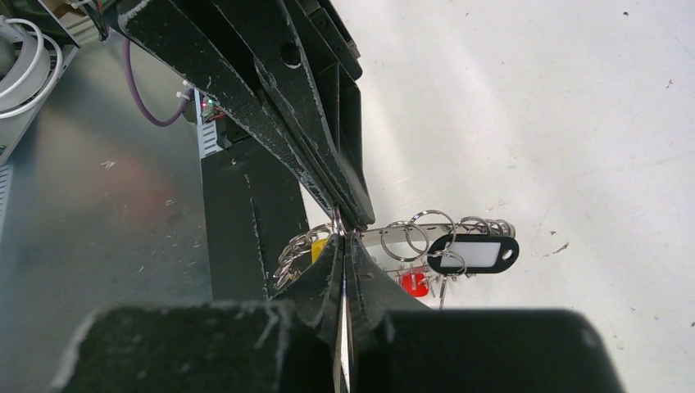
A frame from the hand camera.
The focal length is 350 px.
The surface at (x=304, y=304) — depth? 8 cm
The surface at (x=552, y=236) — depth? 33 cm
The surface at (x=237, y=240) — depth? 41 cm
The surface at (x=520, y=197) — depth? 35 cm
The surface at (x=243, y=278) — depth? 39 cm
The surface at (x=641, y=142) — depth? 34 cm
